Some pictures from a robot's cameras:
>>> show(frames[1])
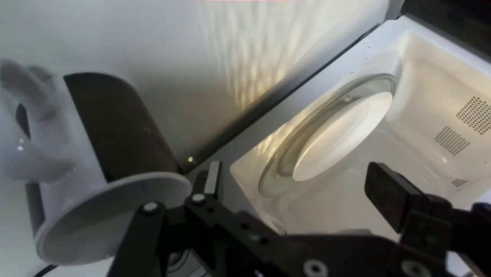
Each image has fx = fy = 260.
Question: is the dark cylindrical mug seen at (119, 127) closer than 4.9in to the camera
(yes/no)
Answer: No

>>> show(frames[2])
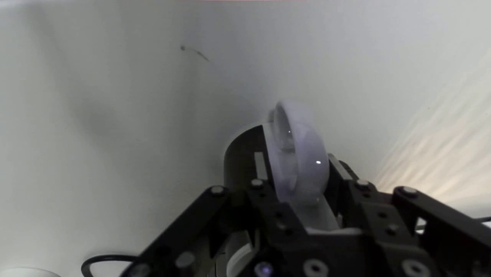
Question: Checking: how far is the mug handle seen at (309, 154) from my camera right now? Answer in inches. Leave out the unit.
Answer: 5.5

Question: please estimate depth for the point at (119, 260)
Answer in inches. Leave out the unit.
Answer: 13.3

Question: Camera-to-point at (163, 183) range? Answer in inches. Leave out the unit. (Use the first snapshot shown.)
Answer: 6.7

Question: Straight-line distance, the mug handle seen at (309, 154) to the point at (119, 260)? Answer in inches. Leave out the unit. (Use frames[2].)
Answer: 12.3

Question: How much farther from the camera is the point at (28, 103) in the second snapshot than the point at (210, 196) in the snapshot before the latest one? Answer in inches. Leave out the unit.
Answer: 2.9

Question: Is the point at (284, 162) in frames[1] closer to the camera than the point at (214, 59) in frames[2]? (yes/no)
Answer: No

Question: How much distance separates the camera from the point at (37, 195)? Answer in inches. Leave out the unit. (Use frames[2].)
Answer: 9.9

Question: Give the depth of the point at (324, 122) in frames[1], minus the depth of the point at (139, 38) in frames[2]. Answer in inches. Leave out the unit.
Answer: 7.3

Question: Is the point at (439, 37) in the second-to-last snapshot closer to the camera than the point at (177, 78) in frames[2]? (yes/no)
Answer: No

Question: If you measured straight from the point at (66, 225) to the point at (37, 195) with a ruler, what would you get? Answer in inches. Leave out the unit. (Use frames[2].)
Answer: 2.1

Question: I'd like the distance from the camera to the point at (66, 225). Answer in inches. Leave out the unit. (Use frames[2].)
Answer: 11.2

